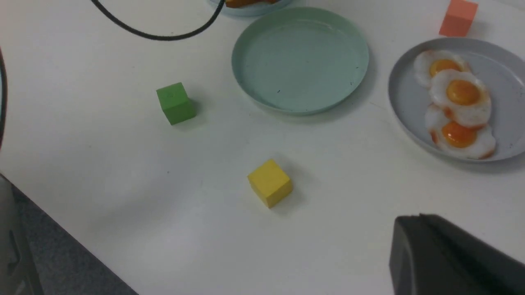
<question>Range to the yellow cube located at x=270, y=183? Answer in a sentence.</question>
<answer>The range from the camera to the yellow cube located at x=270, y=183 is 16.1 in.</answer>
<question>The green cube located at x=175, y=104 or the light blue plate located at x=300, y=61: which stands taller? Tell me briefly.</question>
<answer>The one that's taller is the green cube.</answer>
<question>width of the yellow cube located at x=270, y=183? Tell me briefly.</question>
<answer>The yellow cube located at x=270, y=183 measures 1.5 in across.</answer>
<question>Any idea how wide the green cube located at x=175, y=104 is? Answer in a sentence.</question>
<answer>The breadth of the green cube located at x=175, y=104 is about 1.4 in.</answer>
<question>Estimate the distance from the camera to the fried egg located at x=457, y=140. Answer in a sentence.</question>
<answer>From the lens, the fried egg located at x=457, y=140 is about 17.2 in away.</answer>
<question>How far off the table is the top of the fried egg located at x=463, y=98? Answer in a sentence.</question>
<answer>Measured up from the table, the highest point of the fried egg located at x=463, y=98 is at 0.8 in.</answer>
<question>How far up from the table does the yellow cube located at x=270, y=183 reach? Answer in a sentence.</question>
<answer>As it sits, the yellow cube located at x=270, y=183 is 1.3 in tall.</answer>
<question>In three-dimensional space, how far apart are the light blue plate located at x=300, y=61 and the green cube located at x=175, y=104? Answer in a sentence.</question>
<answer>The vector from the light blue plate located at x=300, y=61 to the green cube located at x=175, y=104 has a length of 7.3 in.</answer>
